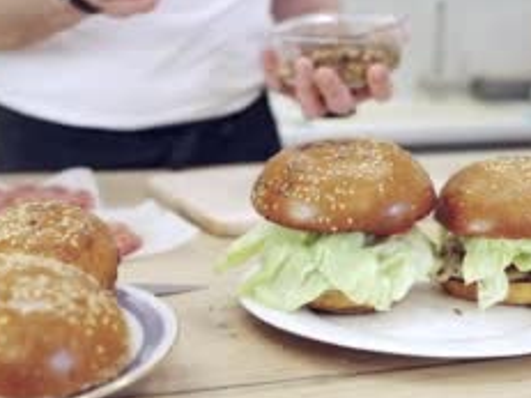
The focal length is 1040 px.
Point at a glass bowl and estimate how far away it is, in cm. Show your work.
Position in the image: (339, 44)
Opposite edges: (274, 47), (403, 42)
Apparent size = sqrt((403 - 274)^2 + (47 - 42)^2) = 129 px
True size: about 11.1 cm
Distance from the camera = focal length * true size / apparent size = 1040 * 11.1 / 129 = 89.5 cm
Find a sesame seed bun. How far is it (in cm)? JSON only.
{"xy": [8, 337], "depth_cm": 44.9}
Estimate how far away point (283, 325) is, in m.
0.581
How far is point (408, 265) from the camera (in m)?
0.599
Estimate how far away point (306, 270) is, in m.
0.598
